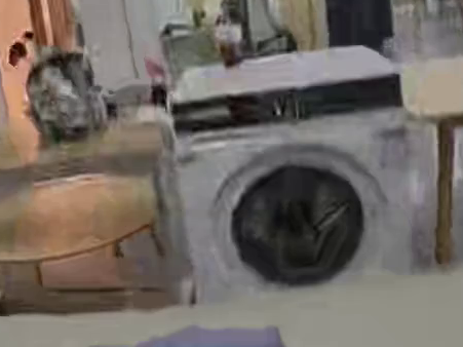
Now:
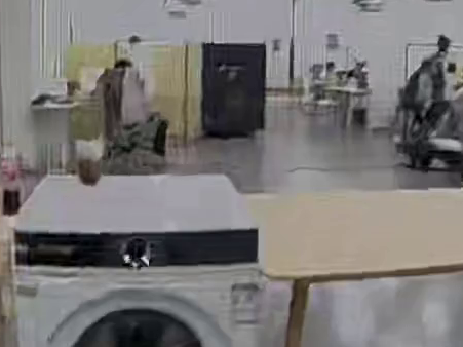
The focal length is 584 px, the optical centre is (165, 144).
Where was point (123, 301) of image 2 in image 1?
[278, 158]
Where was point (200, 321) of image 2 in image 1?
[354, 172]
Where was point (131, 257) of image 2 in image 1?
[283, 112]
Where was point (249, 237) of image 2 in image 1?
[393, 84]
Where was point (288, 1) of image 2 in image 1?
out of view
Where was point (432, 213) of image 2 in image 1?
out of view
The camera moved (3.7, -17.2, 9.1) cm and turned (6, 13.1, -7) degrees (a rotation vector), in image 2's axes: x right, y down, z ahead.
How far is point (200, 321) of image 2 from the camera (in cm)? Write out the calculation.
Match in image 1: (354, 172)
Lens distortion: too large to triangulate
Depth by eye ≈ 138.6 cm
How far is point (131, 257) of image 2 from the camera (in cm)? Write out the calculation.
Match in image 1: (283, 112)
Lens distortion: small
Corrected for the turn = (283, 112) rotated by (-6, -13.1, 7) degrees = (147, 180)
Parallax in y = 180 - 257 = -77 px
Pixels from centre = 180 - 144 = 36 px
Depth = (focal length × move down - pixels from centre × move ahead) / parallax = (584 × (-17.2) - 36 × 9.1) / (-77) = (-10044.8 - 327.6) / (-77) = -10372.4 / (-77) = 134.7 cm
